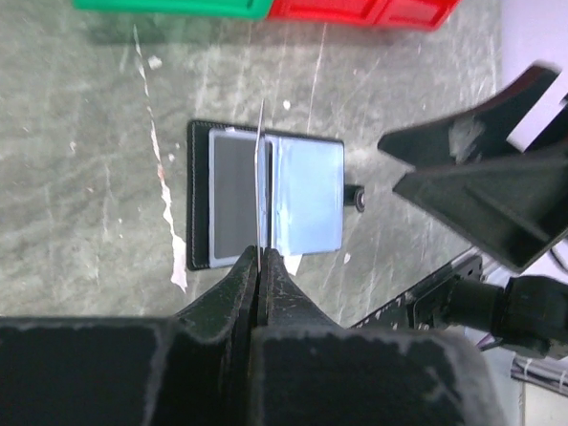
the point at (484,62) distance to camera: 55.8 centimetres.
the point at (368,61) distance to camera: 37.5 centimetres.
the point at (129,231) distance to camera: 23.1 centimetres.
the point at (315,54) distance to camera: 32.6 centimetres.
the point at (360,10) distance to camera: 30.9 centimetres.
